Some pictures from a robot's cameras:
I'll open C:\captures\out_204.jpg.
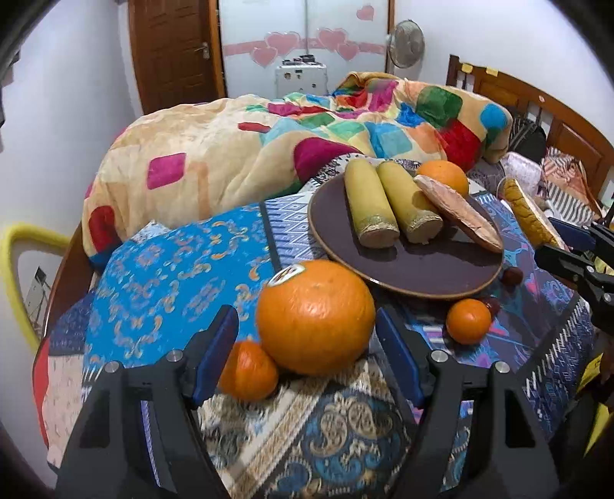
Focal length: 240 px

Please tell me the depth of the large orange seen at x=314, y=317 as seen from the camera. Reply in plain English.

4.2 in, roughly.

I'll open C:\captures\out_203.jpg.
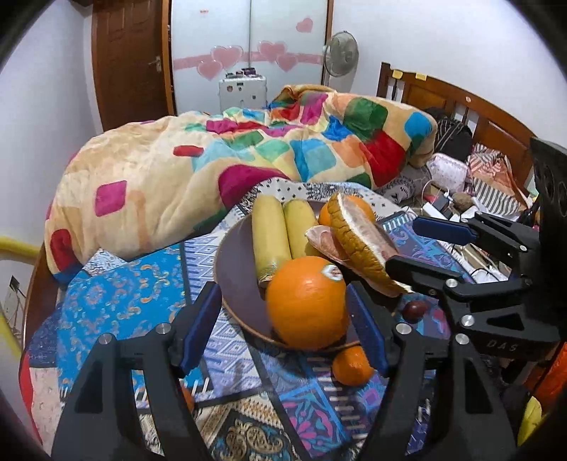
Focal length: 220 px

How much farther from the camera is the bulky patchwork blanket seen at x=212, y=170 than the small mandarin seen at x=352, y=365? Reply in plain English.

Roughly 10.6 in farther from the camera.

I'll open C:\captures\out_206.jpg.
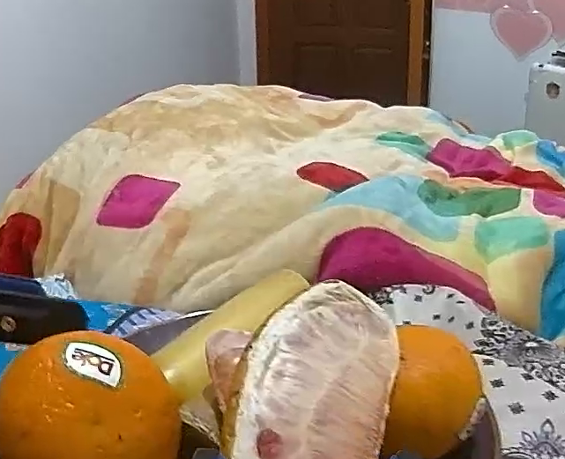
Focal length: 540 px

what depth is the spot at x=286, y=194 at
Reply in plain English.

I'd estimate 23.3 in.

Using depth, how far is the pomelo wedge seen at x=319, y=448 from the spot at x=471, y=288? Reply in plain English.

12.4 in or so.

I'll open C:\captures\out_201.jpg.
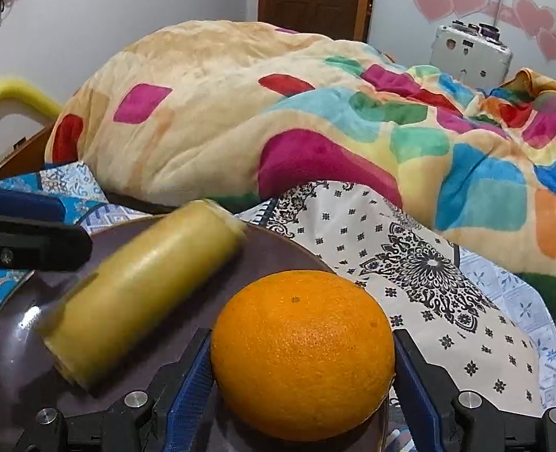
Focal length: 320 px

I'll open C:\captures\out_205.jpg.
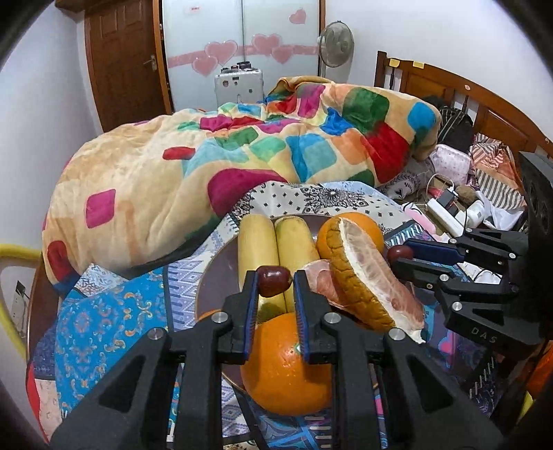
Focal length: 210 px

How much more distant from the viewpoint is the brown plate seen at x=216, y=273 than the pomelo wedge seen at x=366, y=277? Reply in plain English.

2.8 in farther.

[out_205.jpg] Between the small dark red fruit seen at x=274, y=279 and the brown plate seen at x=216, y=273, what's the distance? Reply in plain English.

Around 3.8 in, point to point.

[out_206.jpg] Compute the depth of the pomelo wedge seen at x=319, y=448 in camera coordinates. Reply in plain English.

Around 5.6 in.

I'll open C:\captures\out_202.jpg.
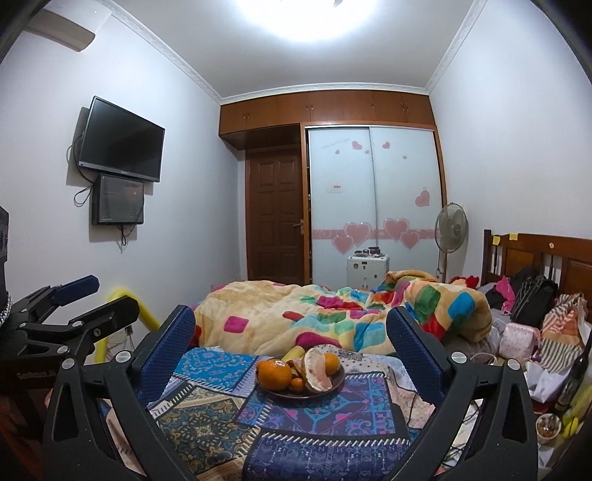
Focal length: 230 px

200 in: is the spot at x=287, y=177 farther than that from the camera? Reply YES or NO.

NO.

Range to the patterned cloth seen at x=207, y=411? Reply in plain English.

It's about 12.8 in away.

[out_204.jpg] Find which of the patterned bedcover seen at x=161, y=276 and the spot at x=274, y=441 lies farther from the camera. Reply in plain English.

The farther one is the patterned bedcover seen at x=161, y=276.

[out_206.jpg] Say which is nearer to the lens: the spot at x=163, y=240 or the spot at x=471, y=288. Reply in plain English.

The spot at x=471, y=288 is in front.

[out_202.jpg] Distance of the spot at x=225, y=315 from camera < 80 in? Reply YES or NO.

YES.

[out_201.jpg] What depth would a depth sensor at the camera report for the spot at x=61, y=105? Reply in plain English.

Somewhere near 43.4 in.

